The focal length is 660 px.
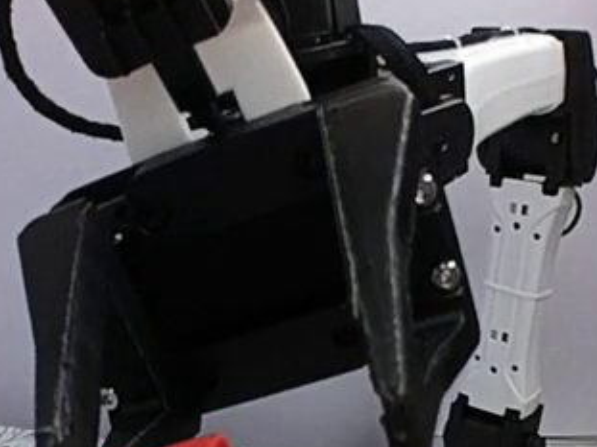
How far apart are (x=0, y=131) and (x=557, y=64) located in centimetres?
63.3

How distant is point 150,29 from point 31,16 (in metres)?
0.691

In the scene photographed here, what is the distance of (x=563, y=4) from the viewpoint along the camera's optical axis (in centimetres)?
69.1

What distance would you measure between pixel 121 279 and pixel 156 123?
0.125 ft

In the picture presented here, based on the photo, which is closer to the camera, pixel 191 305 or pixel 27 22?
pixel 191 305

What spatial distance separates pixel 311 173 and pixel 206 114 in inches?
1.20

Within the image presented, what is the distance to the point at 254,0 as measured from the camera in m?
0.147

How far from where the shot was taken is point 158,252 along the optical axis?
16.1cm

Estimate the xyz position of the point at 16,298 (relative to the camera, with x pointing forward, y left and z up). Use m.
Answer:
(0.779, 0.360, -0.089)

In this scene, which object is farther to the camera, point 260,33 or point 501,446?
point 501,446

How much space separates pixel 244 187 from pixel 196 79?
2.8 centimetres

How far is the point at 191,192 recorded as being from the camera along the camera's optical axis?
5.96 inches

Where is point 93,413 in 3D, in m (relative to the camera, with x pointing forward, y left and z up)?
(0.110, 0.037, -0.033)

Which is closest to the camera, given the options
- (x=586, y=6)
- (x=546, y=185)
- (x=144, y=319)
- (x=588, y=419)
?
(x=144, y=319)

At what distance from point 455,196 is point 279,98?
605 mm

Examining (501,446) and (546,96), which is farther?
(501,446)

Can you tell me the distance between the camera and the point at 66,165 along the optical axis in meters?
0.751

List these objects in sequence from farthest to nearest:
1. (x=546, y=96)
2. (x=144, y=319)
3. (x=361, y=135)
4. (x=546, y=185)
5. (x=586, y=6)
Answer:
(x=586, y=6) > (x=546, y=185) > (x=546, y=96) > (x=144, y=319) > (x=361, y=135)

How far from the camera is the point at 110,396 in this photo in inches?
5.85

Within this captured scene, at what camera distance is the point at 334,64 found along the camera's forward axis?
0.234 m

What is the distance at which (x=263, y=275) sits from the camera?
0.164 m

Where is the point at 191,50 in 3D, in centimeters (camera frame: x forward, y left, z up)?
(14.2, 2.4, 3.9)

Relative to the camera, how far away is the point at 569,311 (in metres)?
0.742
